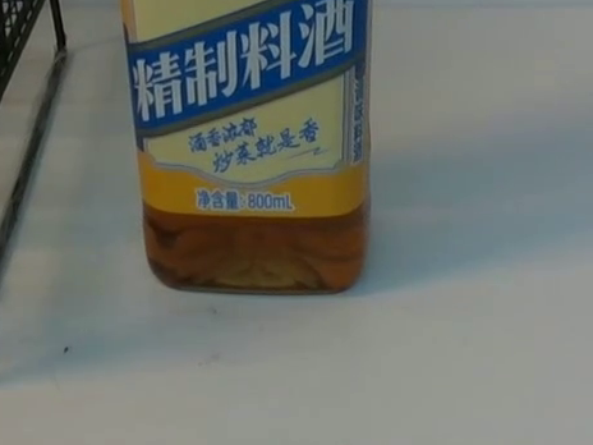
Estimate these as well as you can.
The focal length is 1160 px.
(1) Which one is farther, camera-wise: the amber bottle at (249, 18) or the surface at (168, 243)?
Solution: The surface at (168, 243), it's more distant.
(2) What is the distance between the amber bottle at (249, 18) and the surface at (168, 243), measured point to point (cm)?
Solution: Approximately 8.8 centimetres.
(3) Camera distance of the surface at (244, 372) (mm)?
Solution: Its depth is about 361 millimetres.
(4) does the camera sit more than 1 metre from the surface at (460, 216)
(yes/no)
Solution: no
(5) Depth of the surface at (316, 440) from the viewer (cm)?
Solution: 33.6 centimetres or so.
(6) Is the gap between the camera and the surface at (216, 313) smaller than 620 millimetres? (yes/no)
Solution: yes
